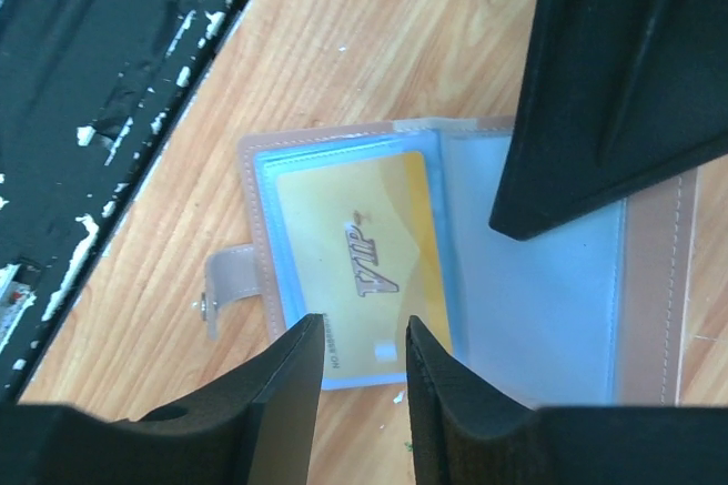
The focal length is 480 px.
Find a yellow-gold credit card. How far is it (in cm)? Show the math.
Location: (353, 204)
Endpoints: (348, 163), (384, 373)
Apparent size = √((384 − 348)² + (373 − 163)²) = 213 px
True size ≈ 9.1 cm
Distance from the camera = focal length × true size ÷ apparent size = 480 × 9.1 ÷ 213 = 20.5 cm
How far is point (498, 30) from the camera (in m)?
0.200
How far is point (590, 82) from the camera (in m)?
0.114
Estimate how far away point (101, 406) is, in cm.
19.3
